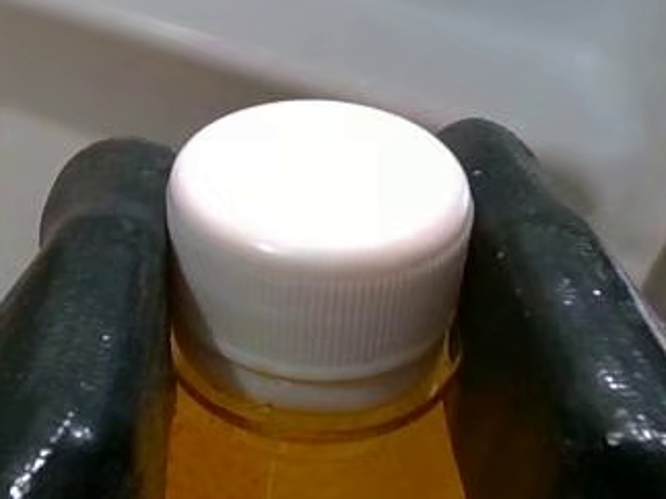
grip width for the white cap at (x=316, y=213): 25 mm.
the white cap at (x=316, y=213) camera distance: 71 mm.
